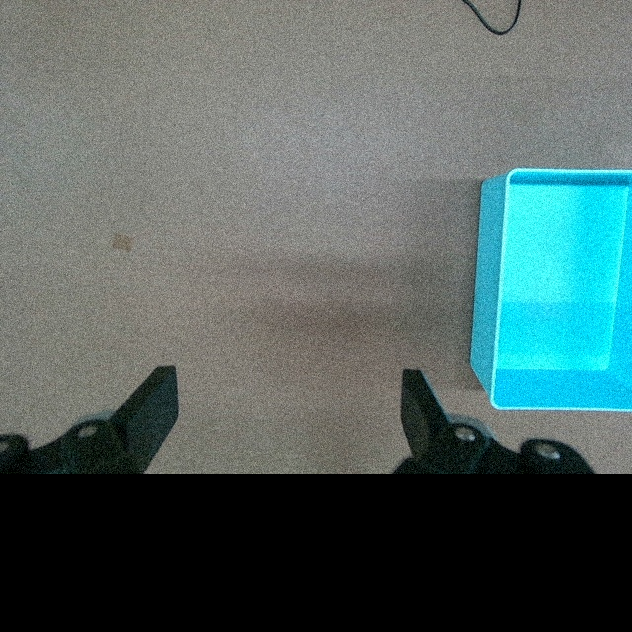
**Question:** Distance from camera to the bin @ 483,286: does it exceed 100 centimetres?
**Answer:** No.

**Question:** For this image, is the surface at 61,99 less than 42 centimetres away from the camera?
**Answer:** No.

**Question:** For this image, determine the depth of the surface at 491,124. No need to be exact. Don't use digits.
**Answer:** Fifty-six centimetres.

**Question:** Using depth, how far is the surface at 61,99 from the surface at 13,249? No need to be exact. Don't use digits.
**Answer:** Twenty-five centimetres.

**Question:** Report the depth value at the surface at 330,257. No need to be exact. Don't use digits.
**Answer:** Fifty-nine centimetres.

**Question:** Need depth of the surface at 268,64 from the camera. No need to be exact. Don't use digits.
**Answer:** Fifty-six centimetres.

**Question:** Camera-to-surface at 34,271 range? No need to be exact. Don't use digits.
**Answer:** Sixty centimetres.

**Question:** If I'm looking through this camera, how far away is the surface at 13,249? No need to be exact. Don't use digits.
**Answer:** Sixty centimetres.

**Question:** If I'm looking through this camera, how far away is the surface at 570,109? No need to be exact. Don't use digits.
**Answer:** Fifty-six centimetres.

